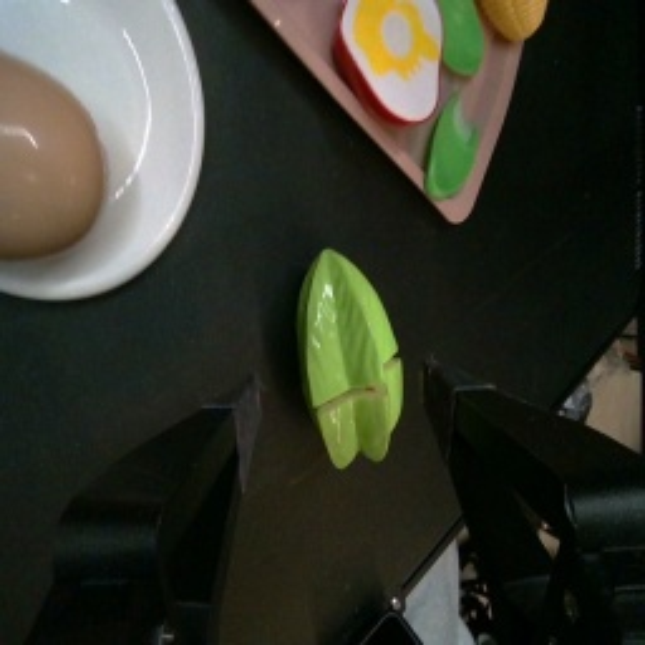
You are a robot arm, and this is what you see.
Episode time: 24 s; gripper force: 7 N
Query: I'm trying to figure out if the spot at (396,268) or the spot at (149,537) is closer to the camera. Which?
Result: spot at (149,537)
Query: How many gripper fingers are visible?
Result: Two gripper fingers are visible.
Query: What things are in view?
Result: There is a brown egg-shaped object in a white dish, a green toy vegetable, a pink tray of toy food, and two black gripper fingers.
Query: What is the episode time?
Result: 24 s
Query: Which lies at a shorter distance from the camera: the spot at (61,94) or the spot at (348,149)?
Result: spot at (61,94)
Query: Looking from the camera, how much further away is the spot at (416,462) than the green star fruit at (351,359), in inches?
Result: 3.2
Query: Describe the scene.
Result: A black gripper is positioned over a dark surface with a shiny green toy vegetable between its fingers. A white dish holding a brown egg-shaped object is at the upper left, and a pink tray with colourful toy food is at the top. Some clutter shows beyond the edge of the surface at the lower right.
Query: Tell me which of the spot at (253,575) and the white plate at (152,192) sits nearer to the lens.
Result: white plate at (152,192)
